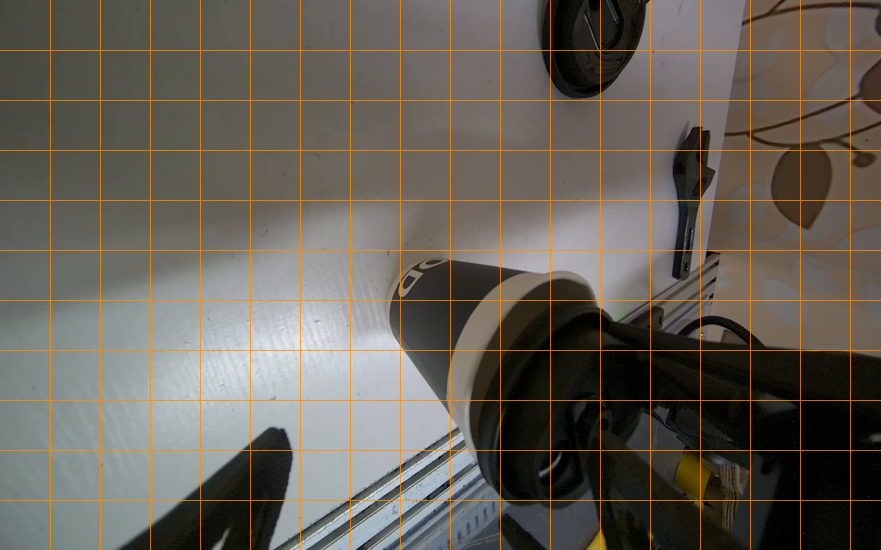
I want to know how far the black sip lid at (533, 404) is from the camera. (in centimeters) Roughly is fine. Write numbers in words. eleven centimetres
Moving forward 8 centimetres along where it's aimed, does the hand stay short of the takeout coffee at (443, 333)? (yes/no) no
